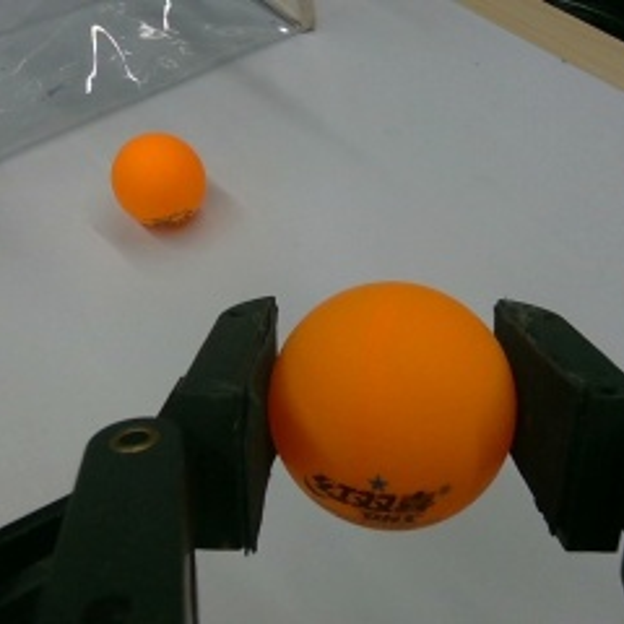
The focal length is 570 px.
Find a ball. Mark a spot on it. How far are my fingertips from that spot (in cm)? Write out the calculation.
Where the fingertips would meet: pixel (383, 354), depth ~ 11.2 cm
Ball: pixel (159, 175), depth ~ 23.2 cm
Forward = object depth - fingertip depth = 23.2 - 11.2 = 12.0 cm
Right of the fingertips ~ -8.2 cm
Down from the fingertips ~ -6.5 cm
Straight-line distance = sqrt(forward**2 + right**2 + down**2) = sqrt(12.0**2 + (-8.2)**2 + (-6.5)**2) = 15.9 cm
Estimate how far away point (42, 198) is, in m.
0.264
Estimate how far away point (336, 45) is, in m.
0.353
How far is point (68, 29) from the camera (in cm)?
34.2
